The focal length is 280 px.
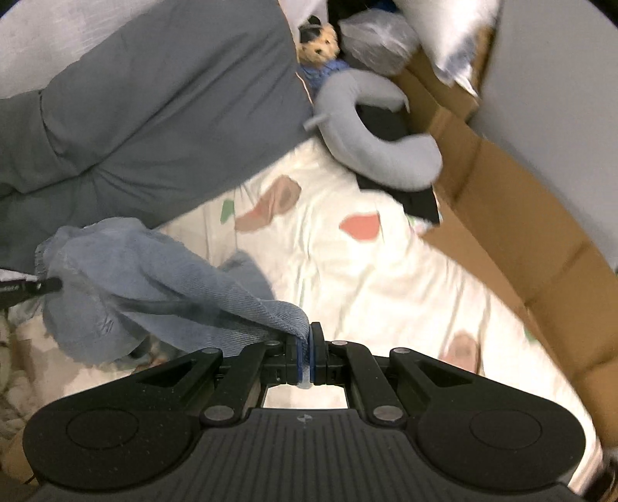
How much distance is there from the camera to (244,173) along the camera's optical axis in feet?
1.80

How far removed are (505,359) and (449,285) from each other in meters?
0.17

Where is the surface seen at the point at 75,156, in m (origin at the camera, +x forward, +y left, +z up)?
(0.371, 0.405, 0.184)

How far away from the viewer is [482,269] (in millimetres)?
528

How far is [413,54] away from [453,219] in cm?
37.5

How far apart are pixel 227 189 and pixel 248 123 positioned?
0.15m

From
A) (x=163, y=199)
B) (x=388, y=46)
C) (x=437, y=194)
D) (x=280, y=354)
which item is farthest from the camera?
(x=437, y=194)

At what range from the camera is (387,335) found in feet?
1.41

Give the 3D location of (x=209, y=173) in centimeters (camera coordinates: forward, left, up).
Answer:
(53.1, 18.5, 16.9)

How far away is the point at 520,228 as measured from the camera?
0.45 meters

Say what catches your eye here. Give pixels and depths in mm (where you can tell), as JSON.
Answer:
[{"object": "patterned sheet", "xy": [347, 270], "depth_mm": 483}, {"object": "jeans", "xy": [154, 286]}]

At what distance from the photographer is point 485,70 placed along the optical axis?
1.288 feet

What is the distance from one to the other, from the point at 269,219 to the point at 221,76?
283 millimetres

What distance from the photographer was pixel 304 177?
0.56 m

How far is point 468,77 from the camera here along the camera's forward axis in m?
0.42

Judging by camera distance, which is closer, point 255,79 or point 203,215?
point 255,79

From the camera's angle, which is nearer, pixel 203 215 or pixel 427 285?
pixel 427 285

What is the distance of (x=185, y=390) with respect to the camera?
0.203 feet
